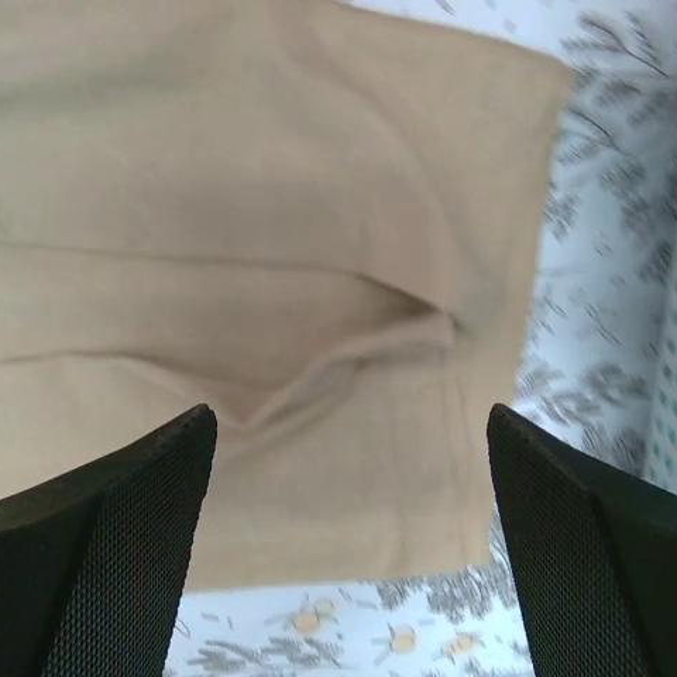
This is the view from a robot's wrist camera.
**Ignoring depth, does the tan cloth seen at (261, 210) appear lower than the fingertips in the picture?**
no

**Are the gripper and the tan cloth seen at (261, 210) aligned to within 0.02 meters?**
no

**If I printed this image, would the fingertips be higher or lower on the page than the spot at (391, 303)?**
lower

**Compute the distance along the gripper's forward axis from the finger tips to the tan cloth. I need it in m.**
0.087 meters

